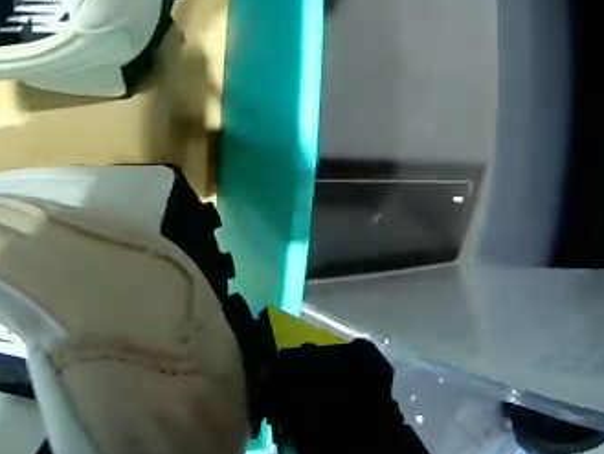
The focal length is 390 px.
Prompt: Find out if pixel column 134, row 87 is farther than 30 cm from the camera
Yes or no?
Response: No

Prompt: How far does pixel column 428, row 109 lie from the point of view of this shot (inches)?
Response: Roughly 12.8 in

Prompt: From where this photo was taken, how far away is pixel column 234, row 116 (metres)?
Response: Roughly 0.222 m

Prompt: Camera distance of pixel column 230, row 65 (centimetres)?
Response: Roughly 22.6 cm

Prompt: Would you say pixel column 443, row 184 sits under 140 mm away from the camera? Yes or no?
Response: No

